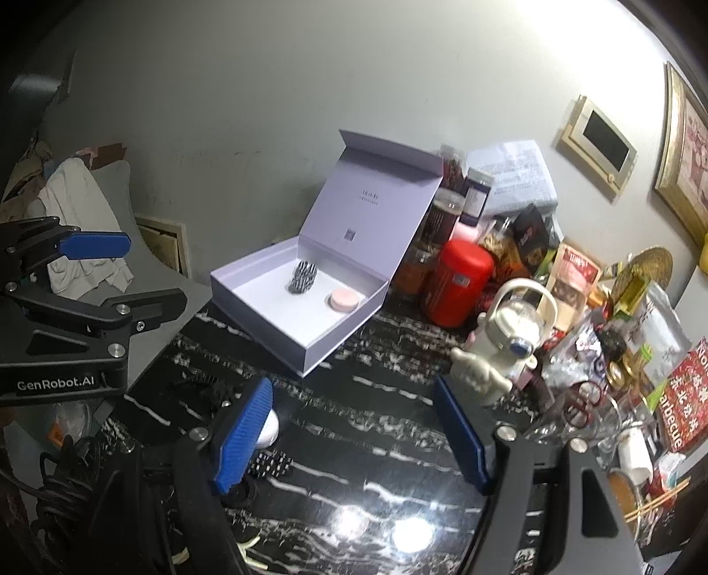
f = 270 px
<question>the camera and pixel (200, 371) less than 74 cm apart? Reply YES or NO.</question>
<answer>YES.</answer>
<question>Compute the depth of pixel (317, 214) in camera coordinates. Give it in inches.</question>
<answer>The depth is 21.3 in.</answer>
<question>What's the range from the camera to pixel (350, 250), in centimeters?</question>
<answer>I'd estimate 51.2 cm.</answer>
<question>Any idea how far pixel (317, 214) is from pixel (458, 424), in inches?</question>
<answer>About 20.5 in, straight-line.</answer>
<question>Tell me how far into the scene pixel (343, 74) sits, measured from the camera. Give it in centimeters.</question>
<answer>I'd estimate 46.4 cm.</answer>
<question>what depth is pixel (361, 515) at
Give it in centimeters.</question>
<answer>Somewhere near 23.0 cm.</answer>
